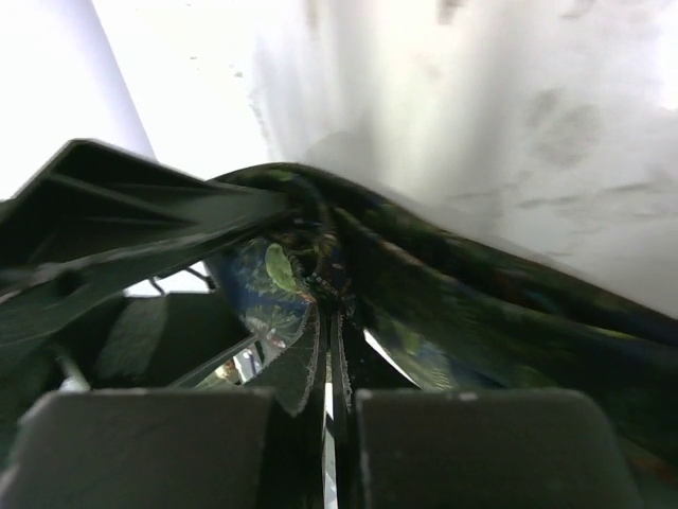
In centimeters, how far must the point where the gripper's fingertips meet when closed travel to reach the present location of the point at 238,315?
5.6

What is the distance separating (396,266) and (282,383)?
2.06 inches

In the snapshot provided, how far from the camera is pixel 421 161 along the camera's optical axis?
0.105 m

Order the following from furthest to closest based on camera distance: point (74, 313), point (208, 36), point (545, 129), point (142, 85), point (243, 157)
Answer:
point (142, 85)
point (243, 157)
point (208, 36)
point (74, 313)
point (545, 129)

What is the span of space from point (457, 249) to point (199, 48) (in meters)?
0.195

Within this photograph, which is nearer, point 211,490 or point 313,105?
point 211,490

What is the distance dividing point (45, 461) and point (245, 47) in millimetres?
173

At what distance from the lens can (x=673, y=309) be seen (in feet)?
0.217

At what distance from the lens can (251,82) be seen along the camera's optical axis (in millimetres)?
179

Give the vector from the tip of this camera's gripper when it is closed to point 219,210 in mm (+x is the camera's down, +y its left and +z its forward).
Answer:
(-37, 41, 2)

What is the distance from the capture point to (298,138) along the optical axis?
16.2cm

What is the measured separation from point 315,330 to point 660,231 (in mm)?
81

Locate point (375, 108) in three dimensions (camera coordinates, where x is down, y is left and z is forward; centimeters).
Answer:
(-4.0, -1.0, 11.2)

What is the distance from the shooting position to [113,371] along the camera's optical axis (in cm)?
17.2

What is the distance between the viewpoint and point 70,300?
11.6 centimetres

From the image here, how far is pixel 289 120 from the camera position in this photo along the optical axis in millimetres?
163

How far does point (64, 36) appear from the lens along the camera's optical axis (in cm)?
56.4

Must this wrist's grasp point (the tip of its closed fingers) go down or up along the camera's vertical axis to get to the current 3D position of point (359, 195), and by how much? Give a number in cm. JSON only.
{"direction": "up", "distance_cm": 4.0}

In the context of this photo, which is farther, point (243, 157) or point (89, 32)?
point (89, 32)

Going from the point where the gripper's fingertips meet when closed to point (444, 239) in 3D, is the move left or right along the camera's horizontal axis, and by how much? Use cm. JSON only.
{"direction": "right", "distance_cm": 2.9}

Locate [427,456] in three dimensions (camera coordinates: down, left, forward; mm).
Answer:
(15, -7, 31)

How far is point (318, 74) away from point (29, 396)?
0.141 m

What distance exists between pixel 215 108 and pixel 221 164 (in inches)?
2.03

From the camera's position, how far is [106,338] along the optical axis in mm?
183

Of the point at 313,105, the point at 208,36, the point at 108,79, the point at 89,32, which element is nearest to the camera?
the point at 313,105

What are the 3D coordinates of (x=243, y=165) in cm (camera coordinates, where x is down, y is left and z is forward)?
(-5.3, 5.6, 24.8)

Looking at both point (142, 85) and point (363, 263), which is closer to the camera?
point (363, 263)
